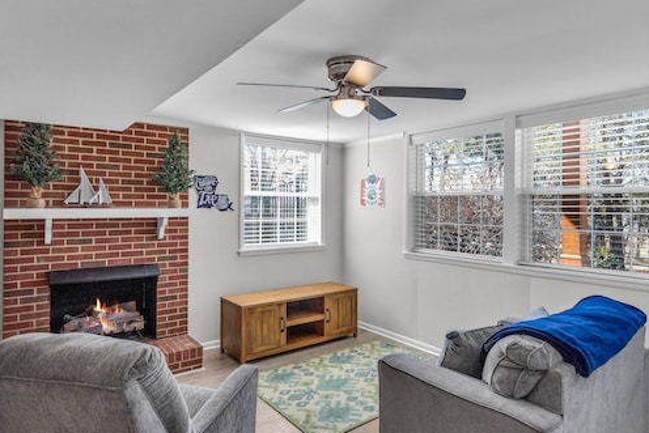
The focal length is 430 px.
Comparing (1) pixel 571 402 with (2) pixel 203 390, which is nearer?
(1) pixel 571 402

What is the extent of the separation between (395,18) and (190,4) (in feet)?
3.23

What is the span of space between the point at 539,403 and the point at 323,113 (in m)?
2.61

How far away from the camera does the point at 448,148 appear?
4.27 metres

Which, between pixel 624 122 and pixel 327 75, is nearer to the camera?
pixel 327 75

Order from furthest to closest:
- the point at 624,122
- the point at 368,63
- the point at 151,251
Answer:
the point at 151,251, the point at 624,122, the point at 368,63

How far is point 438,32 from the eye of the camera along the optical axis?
6.58ft

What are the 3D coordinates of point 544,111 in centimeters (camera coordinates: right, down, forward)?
(176, -83, 344)

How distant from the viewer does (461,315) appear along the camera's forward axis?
13.2 ft

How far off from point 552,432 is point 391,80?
2.08 metres

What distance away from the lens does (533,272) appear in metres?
3.48

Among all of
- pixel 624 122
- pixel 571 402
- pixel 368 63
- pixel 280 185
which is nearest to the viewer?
pixel 571 402

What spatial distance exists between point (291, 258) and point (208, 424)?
3168 mm

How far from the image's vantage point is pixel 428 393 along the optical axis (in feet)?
6.92

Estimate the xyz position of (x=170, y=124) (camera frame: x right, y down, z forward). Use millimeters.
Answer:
(-1426, -846, 3960)

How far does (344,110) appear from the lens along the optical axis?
2545 millimetres

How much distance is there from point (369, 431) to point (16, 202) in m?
3.05

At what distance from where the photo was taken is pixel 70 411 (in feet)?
4.49

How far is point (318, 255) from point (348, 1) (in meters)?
3.66

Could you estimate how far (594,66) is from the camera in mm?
2475

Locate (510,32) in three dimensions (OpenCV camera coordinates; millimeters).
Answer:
(870, -859, 2017)

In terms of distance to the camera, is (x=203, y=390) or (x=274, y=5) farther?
(x=203, y=390)

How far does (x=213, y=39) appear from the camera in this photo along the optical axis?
1.48 meters
